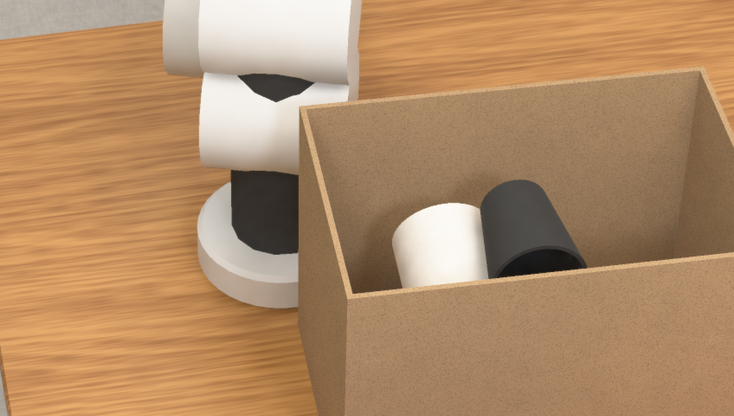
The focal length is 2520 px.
Could you estimate how far the cup at pixel column 524, row 232 is from the camera in meters? Answer: 1.73
What is the depth value of the point at column 153, row 35 in meters? Answer: 2.21
Report the depth value at the point at column 419, row 269. Answer in meters. Answer: 1.78
